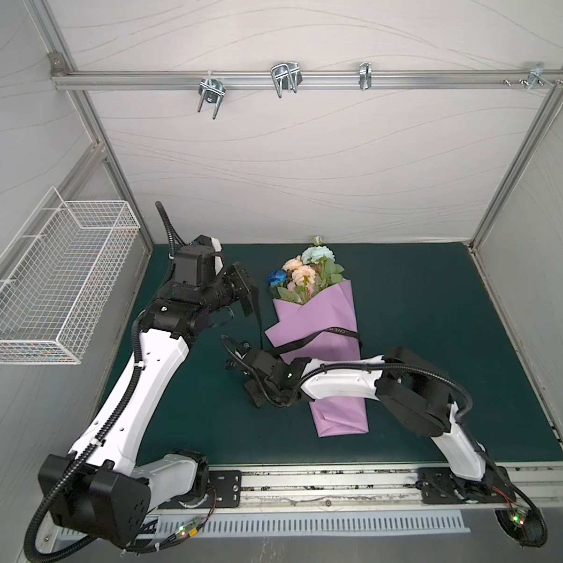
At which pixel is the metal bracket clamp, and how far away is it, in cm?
(365, 79), 79.8 cm
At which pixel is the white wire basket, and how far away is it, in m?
(66, 278), 0.727 m
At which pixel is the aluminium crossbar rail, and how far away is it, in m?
(64, 80), 0.789 m
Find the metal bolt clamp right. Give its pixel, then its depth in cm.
(535, 73), 78.3 cm
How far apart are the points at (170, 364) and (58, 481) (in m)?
0.169
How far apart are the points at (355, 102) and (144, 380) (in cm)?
81.1
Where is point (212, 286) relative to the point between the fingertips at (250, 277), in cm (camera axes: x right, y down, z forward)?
-4.6, 1.5, -15.2
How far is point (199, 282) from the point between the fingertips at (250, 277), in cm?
21.4
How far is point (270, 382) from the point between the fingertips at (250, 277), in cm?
23.1
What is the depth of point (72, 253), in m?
0.773
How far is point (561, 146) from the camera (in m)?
0.889
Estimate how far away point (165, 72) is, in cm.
83.8
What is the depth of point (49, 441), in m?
0.758
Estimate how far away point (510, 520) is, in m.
0.747
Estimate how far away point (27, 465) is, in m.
0.699
